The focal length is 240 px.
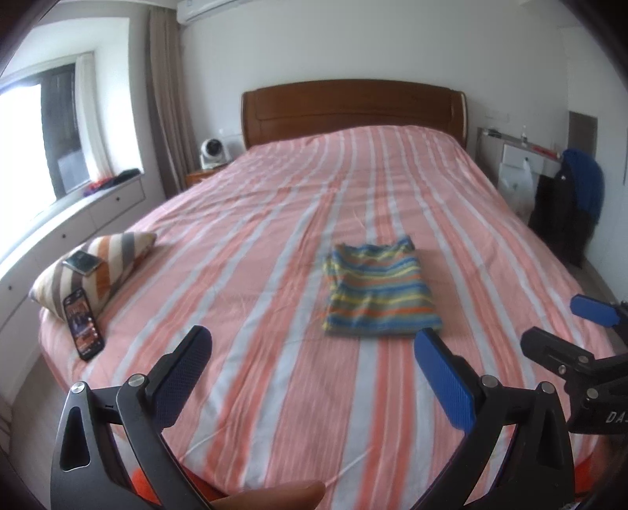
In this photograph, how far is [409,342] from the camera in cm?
31.8

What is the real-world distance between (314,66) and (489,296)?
1.959 metres

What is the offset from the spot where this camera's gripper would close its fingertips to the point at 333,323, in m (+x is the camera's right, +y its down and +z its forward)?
(0.031, 0.057, 0.200)

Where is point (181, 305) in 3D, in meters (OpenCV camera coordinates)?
(-0.249, 0.091, 0.412)

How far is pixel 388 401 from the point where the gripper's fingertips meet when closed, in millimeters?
207

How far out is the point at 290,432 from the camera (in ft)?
0.748

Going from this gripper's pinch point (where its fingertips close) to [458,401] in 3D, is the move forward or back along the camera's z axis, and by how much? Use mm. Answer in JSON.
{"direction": "back", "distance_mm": 70}

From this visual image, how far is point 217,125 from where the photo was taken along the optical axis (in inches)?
75.41

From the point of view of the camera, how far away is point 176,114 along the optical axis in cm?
173.1

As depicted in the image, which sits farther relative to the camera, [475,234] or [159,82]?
[159,82]

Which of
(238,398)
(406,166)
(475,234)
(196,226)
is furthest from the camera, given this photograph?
(406,166)

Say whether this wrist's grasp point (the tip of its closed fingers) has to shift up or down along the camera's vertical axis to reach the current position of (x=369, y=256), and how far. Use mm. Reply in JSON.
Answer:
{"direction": "up", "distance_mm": 39}

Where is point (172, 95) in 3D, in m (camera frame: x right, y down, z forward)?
(-1.283, -1.501, 1.569)

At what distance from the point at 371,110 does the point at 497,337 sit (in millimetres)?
1695

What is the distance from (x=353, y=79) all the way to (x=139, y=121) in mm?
1856

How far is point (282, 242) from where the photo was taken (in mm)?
574

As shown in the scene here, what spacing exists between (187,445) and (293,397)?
0.158 meters

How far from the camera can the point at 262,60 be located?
1.487 metres

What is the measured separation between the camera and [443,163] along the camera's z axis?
1.210 metres

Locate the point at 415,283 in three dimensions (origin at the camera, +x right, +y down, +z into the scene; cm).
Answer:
(17.6, 4.3, 38.1)

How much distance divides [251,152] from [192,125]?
35.85 inches

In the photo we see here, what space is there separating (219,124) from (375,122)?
55.90 inches

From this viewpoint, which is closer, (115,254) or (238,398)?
(238,398)

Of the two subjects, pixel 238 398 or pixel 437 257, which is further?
pixel 437 257

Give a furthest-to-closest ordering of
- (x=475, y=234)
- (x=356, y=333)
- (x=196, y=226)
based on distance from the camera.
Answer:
(x=196, y=226) > (x=475, y=234) > (x=356, y=333)

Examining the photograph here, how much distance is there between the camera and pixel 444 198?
2.583 ft

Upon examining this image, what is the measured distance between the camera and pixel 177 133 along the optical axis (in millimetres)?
1800
